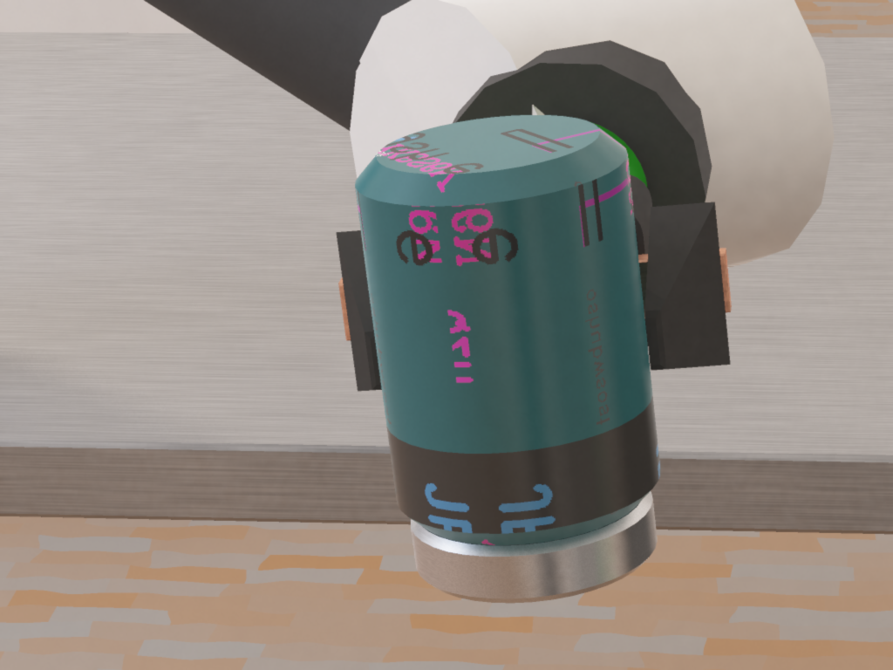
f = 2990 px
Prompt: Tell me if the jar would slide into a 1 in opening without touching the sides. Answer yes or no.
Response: No

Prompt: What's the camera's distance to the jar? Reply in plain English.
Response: Somewhere near 27.5 in.

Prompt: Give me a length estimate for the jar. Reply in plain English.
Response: 4.7 in end to end.

